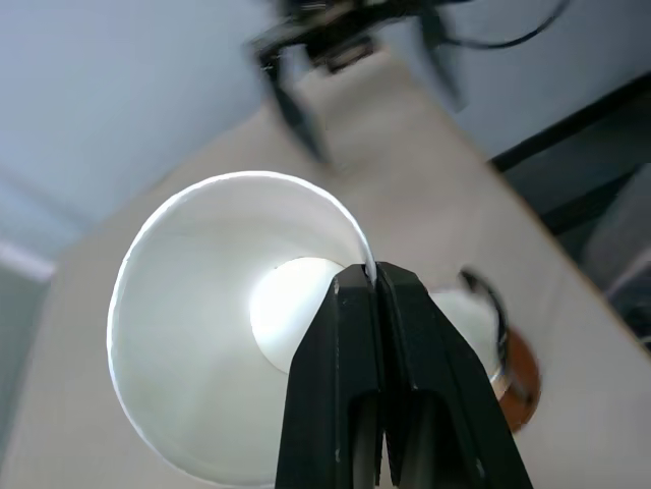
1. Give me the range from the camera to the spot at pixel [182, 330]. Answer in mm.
126 millimeters
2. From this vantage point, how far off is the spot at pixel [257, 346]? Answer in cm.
14.9 centimeters
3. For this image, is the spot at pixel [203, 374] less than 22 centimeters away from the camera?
Yes
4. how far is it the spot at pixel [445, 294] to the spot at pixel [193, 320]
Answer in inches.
7.0 inches
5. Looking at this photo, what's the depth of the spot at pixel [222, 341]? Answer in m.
0.139 meters
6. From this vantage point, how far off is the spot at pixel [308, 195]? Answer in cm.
10.2 centimeters
